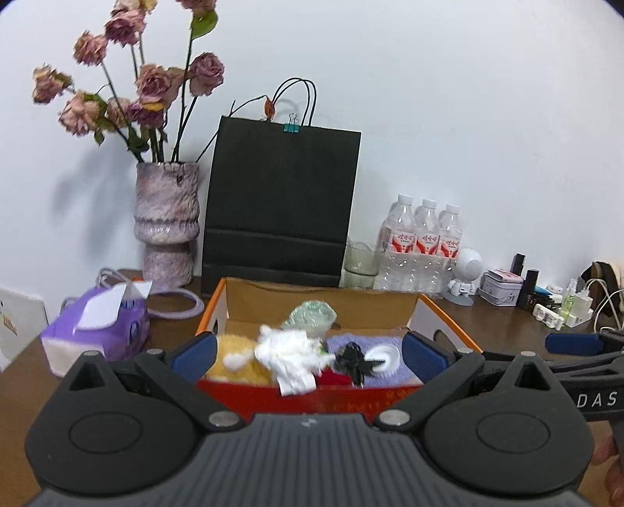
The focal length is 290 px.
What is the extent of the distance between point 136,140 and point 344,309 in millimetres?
456

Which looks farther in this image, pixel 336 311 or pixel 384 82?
pixel 384 82

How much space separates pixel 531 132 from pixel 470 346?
689 millimetres

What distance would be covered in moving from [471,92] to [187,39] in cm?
67.1

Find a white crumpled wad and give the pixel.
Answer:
(291, 351)

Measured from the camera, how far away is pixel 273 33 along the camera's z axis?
1.556 ft

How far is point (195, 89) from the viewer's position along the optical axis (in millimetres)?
360

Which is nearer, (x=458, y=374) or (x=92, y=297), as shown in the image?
(x=458, y=374)

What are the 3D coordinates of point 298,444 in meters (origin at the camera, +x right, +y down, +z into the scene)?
(-0.002, 0.037, 0.051)

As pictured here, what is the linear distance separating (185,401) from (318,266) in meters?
0.458

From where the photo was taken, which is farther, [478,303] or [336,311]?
[478,303]

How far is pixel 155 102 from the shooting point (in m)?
0.328

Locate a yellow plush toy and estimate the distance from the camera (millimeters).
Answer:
[234,363], 251 millimeters

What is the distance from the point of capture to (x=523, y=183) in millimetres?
629

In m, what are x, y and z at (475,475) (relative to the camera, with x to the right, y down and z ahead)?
(0.030, 0.039, 0.036)

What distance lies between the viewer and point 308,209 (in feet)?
1.612

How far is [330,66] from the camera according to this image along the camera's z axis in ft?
1.677

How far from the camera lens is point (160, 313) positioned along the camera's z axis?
40.6cm

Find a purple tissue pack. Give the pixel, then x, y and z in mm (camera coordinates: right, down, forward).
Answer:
(98, 324), at (-214, 62, 232)

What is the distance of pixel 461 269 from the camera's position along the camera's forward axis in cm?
61.7
